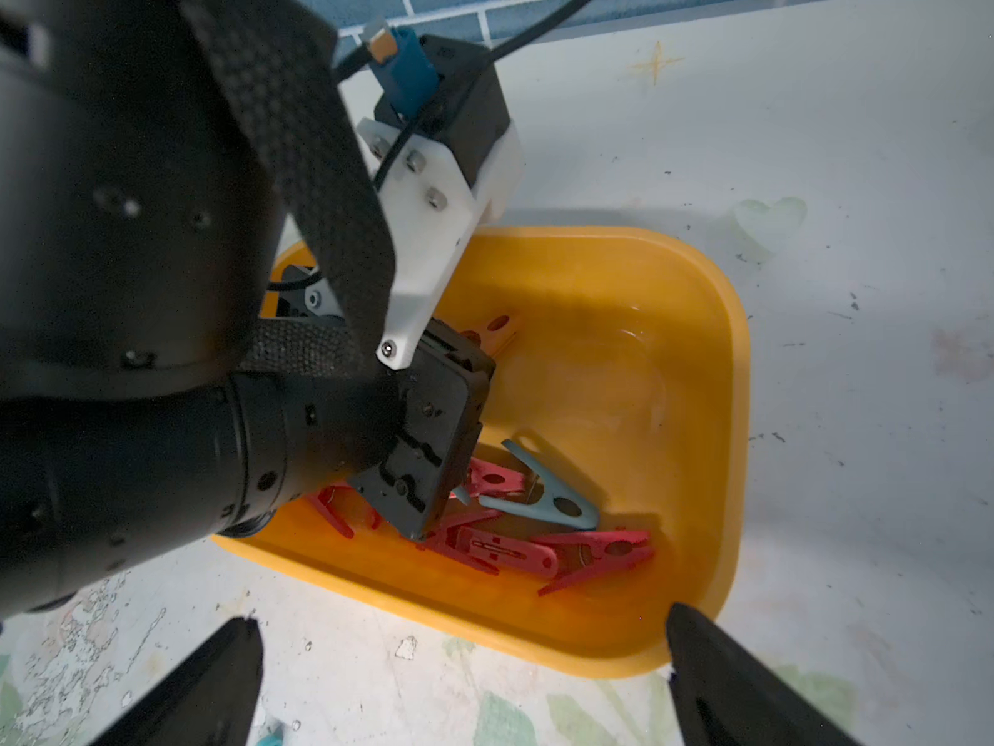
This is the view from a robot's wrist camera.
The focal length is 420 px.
Is the gripper going to be short of the red clothespin seen at (618, 549) even after moving 20 centimeters in the direction it points? -> Nope.
Sideways move to line up with the red clothespin seen at (618, 549), please. Report lengths in cm. -> That's 7.7 centimeters right.
